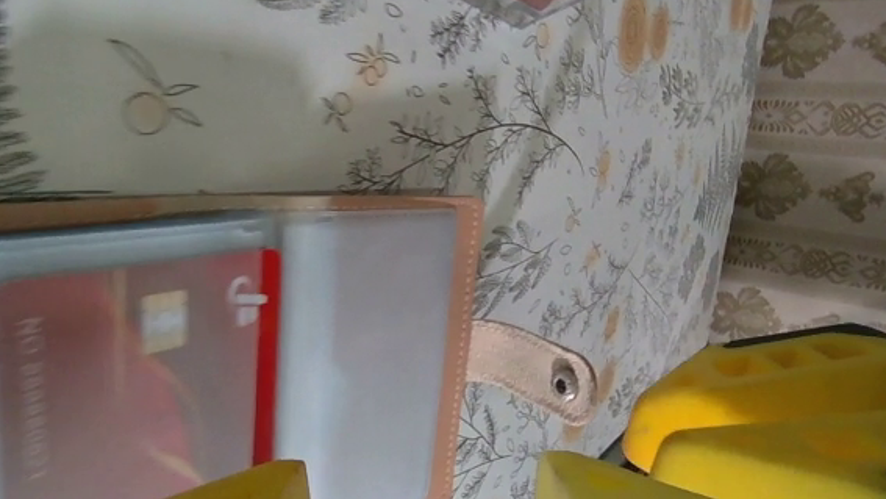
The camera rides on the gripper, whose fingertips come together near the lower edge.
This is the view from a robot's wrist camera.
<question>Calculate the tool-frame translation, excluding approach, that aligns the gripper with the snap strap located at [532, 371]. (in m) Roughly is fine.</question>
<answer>Right by 0.04 m and down by 0.04 m</answer>
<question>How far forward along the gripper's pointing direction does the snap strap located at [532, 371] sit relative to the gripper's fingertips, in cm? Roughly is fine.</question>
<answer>9 cm</answer>
